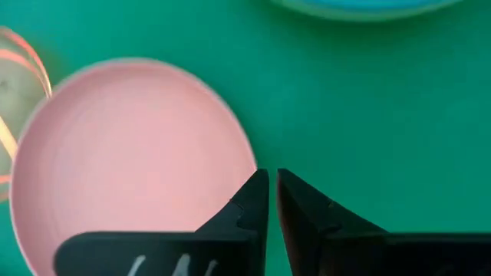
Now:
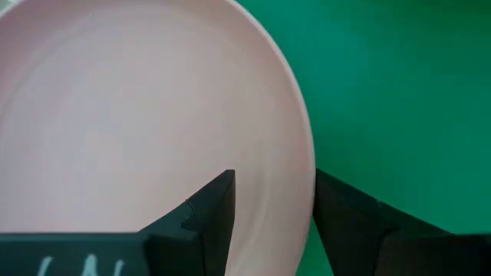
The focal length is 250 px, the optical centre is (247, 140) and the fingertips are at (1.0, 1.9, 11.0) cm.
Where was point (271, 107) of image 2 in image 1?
[230, 136]
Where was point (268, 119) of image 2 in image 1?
[230, 143]
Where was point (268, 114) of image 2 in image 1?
[229, 141]
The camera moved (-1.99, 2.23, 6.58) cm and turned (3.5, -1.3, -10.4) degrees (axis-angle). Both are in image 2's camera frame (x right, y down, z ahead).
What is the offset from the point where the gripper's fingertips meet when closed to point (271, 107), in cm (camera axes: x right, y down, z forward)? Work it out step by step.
In image 1: (230, 136)
Lens distortion: small
With the camera's turn undone = (230, 136) rotated by (-3.5, 1.3, 10.4) degrees = (235, 149)
Disparity in y = 149 - 107 = 42 px
Pixels from centre = 149 - 140 = 9 px
Depth = (focal length * move down - pixels from centre * move ahead) / disparity = (250 * 2.23 - 9 * 6.58) / 42 = (557.5 - 59.22) / 42 = 498.28 / 42 = 11.9 cm
Right of the camera = (x - centre x) * depth / focal length = (271 - 247) * 11.9 / 250 = 1.1 cm
Down from the camera = (y - centre y) * depth / focal length = (107 - 140) * 11.9 / 250 = -1.6 cm
From the fingertips = (right, down, depth) - fingertips = (1.1, -1.6, 11.9) - (1.0, 1.9, 11.0) = (0.1, -3.5, 0.9) cm
Is that point where the fingertips would close? no
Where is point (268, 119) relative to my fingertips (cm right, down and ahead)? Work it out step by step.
In image 1: (230, 143)
Lens distortion: small
With the camera's turn undone = (230, 143) rotated by (-3.5, 1.3, 10.4) degrees = (234, 156)
Disparity in y = 156 - 119 = 37 px
Pixels from centre = 156 - 140 = 16 px
Depth = (focal length * move down - pixels from centre * move ahead) / disparity = (250 * 2.23 - 16 * 6.58) / 37 = (557.5 - 105.28) / 37 = 452.22 / 37 = 12.2 cm
Right of the camera = (x - centre x) * depth / focal length = (268 - 247) * 12.2 / 250 = 1.0 cm
Down from the camera = (y - centre y) * depth / focal length = (119 - 140) * 12.2 / 250 = -1.0 cm
From the fingertips = (right, down, depth) - fingertips = (1.0, -1.0, 12.2) - (1.0, 1.9, 11.0) = (0.0, -2.9, 1.2) cm
Is that point where the fingertips would close? no
